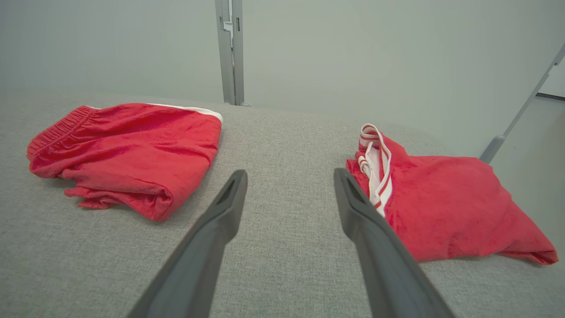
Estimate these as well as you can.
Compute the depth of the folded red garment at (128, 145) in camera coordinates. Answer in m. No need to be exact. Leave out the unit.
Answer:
0.24
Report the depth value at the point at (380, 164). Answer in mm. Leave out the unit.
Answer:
254
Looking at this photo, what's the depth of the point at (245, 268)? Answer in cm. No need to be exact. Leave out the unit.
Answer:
18
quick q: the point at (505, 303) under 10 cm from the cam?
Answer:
no
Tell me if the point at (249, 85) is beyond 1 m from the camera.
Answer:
no
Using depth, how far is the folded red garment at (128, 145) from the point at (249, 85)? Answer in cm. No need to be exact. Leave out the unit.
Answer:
57
